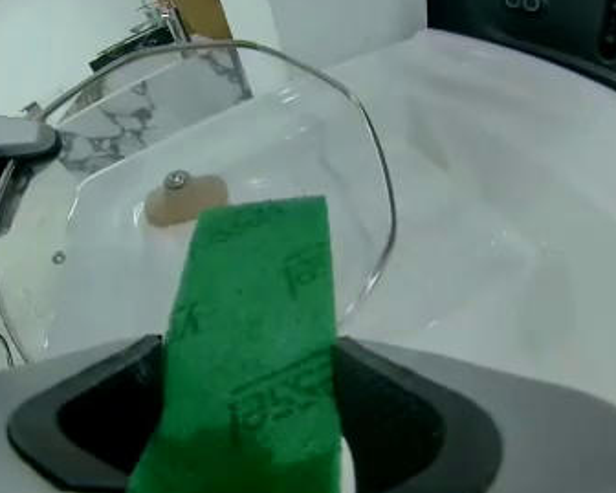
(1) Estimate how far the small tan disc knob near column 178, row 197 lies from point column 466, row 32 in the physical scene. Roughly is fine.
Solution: Roughly 462 mm
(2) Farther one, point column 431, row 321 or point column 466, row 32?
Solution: Point column 466, row 32
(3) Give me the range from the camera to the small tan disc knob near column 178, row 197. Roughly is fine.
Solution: Roughly 200 mm
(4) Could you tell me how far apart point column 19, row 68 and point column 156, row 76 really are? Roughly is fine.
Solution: Roughly 3700 mm
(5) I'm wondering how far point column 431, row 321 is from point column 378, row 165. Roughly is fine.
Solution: Roughly 149 mm
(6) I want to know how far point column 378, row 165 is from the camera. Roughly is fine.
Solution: Roughly 263 mm
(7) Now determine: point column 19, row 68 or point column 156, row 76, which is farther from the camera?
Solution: Point column 19, row 68
